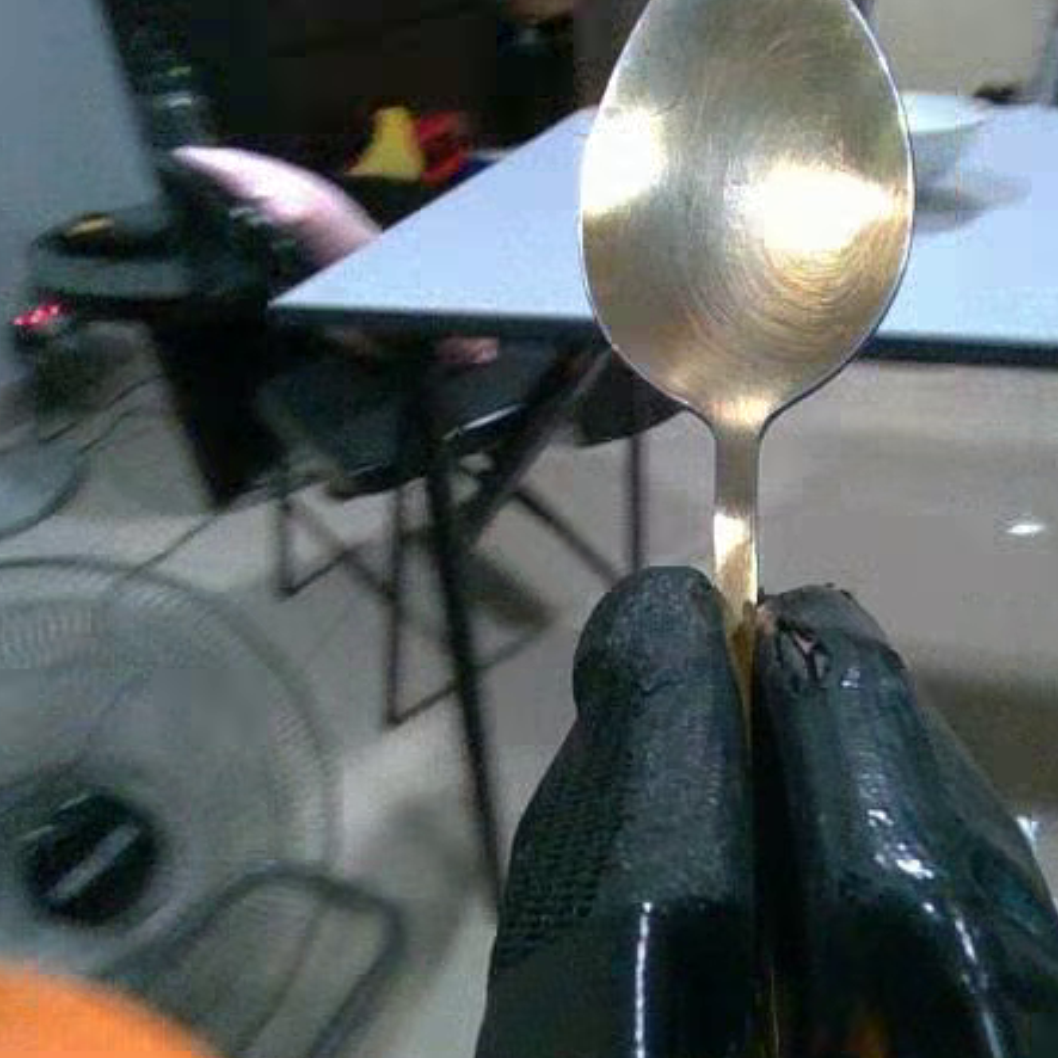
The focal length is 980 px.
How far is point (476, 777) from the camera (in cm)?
85.3
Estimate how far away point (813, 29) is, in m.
0.12
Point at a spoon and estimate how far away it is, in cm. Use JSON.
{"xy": [748, 197], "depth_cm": 12.0}
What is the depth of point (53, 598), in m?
0.71
